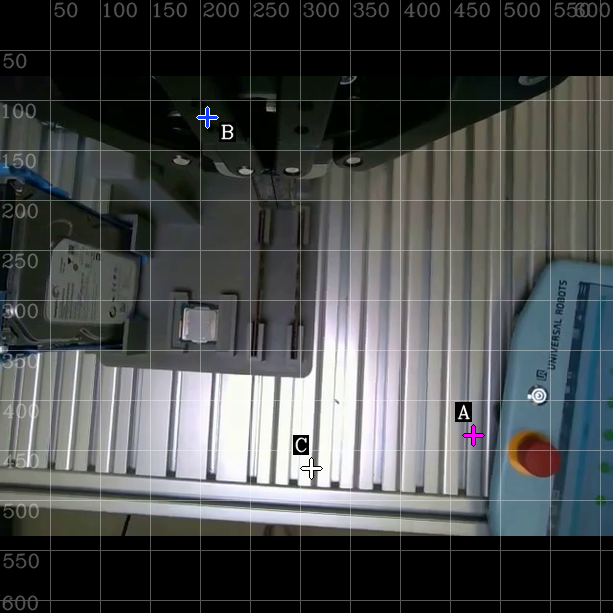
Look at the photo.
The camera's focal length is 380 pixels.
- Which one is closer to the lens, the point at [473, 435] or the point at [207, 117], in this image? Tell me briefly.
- That would be the point at [207, 117].
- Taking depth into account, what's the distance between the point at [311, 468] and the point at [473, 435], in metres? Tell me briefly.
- My estimate is 0.156 m.
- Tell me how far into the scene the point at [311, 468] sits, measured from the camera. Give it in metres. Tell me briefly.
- Depth: 0.358 m.
